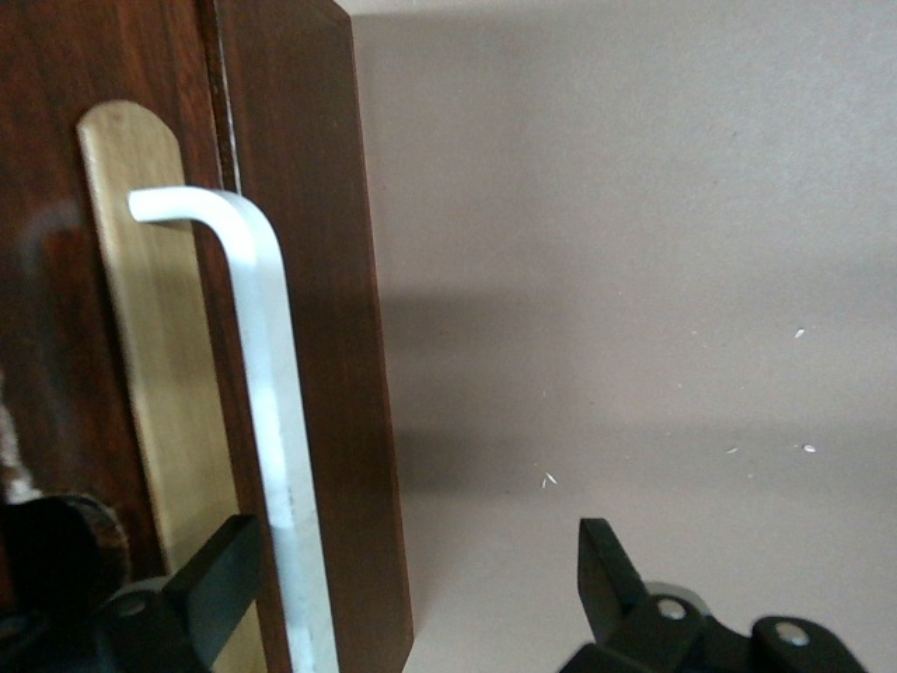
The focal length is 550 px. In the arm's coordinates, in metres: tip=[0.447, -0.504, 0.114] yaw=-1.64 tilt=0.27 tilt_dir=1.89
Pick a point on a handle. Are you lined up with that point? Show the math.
Handle: at (274, 421)
Spot straight below the gripper: (492, 416)
Error right in the picture ≈ -0.025 m
Error up in the picture ≈ 0.049 m
Picture right, in the arm's axes = (cos(yaw), sin(yaw)) = (cos(-1.64), sin(-1.64)) = (-0.069, -0.998)
Picture up, in the arm's axes = (-sin(yaw), cos(yaw)) = (0.998, -0.069)
Move = error right × picture right + error up × picture up = -0.025 × (-0.069, -0.998) + 0.049 × (0.998, -0.069) = (0.051, 0.022) m
Target = tip + move = (0.447, -0.504) + (0.051, 0.022) = (0.498, -0.482) m
Distance to move = √(0.051² + 0.022²) = 0.056 m
Lined up (within 0.02 m)? 0.056 ≥ 0.02, so no
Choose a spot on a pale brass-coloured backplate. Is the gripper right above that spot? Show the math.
Pale brass-coloured backplate: at (147, 352)
Spot straight below the gripper: (492, 416)
Error right in the picture ≈ -0.055 m
Error up in the picture ≈ 0.066 m
Picture right, in the arm's axes = (cos(yaw), sin(yaw)) = (cos(-1.64), sin(-1.64)) = (-0.069, -0.998)
Picture up, in the arm's axes = (-sin(yaw), cos(yaw)) = (0.998, -0.069)
Move = error right × picture right + error up × picture up = -0.055 × (-0.069, -0.998) + 0.066 × (0.998, -0.069) = (0.070, 0.050) m
Target = tip + move = (0.447, -0.504) + (0.070, 0.050) = (0.517, -0.454) m
Distance to move = √(0.070² + 0.050²) = 0.086 m
Lined up (within 0.02 m)? 0.086 ≥ 0.02, so no
